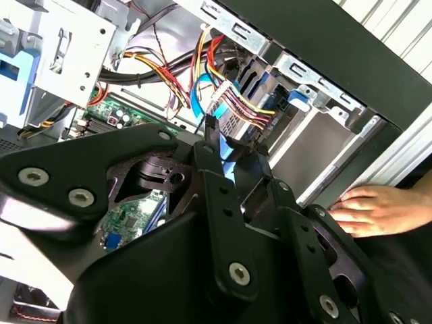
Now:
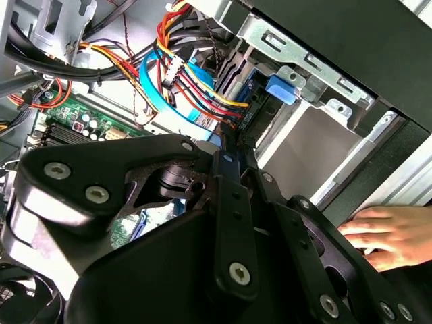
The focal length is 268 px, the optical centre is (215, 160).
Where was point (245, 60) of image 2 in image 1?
[267, 72]
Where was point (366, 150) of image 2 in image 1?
[358, 143]
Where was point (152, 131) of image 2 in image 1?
[174, 123]
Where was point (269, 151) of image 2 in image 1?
[286, 145]
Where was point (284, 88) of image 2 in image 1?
[301, 99]
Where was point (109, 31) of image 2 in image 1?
[141, 38]
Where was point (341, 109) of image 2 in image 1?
[341, 113]
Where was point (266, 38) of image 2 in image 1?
[293, 68]
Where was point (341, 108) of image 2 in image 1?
[341, 113]
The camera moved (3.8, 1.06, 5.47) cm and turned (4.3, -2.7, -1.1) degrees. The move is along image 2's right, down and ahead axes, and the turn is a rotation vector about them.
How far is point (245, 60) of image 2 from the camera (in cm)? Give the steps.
In image 1: (267, 72)
Lens distortion: small
Corrected for the turn = (267, 72) rotated by (-4.3, 2.7, 1.1) degrees = (280, 94)
Disparity in x = 280 - 245 = 35 px
Pixels from centre = 280 - 215 = 65 px
Depth = (focal length · move right - pixels from centre · move ahead) / disparity = (268 · 3.8 - 65 · 5.47) / 35 = (1018.4 - 355.55) / 35 = 662.85 / 35 = 18.9 cm
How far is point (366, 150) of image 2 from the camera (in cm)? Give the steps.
In image 1: (358, 143)
Lens distortion: small
Corrected for the turn = (358, 143) rotated by (-4.3, 2.7, 1.1) degrees = (375, 166)
Disparity in y = 166 - 150 = 16 px
Pixels from centre = 166 - 160 = 6 px
Depth = (focal length · move down - pixels from centre · move ahead) / disparity = (268 · 1.06 - 6 · 5.47) / 16 = (284.08 - 32.82) / 16 = 251.26 / 16 = 15.7 cm
